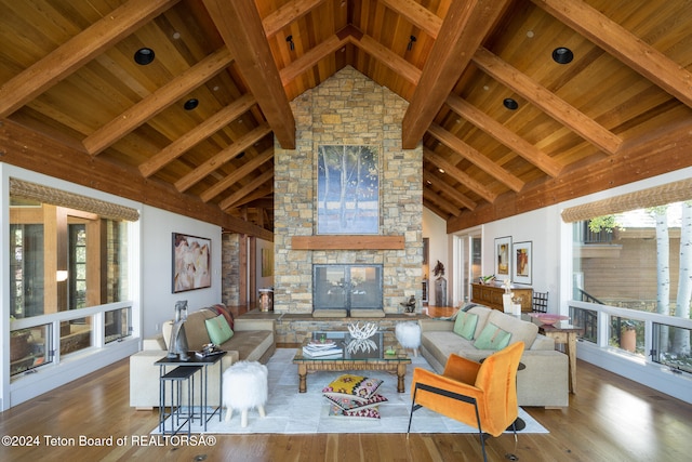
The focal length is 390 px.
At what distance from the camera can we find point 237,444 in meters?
3.15

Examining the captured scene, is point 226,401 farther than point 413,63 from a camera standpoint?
No

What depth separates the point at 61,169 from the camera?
15.0 ft

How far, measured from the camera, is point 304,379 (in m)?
4.26

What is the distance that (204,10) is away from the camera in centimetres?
427

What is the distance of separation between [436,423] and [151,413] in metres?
2.71

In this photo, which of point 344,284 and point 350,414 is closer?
point 350,414

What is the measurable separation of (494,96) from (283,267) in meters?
4.75

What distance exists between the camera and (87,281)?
17.4 ft

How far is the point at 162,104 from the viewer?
15.9 ft

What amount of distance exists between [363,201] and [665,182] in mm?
4675

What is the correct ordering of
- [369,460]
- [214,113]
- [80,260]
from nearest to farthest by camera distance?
[369,460], [80,260], [214,113]

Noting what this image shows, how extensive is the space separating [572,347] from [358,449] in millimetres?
2744

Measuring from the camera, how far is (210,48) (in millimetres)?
4836

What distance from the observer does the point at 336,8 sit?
5.66 m

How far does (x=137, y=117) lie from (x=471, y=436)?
507 cm

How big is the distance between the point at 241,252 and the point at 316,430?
9.69 metres

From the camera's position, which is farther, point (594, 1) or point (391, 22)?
point (391, 22)

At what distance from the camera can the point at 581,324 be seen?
230 inches

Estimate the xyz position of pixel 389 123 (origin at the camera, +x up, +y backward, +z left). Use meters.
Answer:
(2.14, -7.77, -0.88)

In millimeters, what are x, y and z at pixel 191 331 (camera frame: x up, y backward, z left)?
(-1157, -4465, 1772)

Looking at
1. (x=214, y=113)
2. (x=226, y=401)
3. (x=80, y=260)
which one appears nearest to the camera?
(x=226, y=401)

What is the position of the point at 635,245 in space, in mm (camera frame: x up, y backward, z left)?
(-183, -5062, -3773)
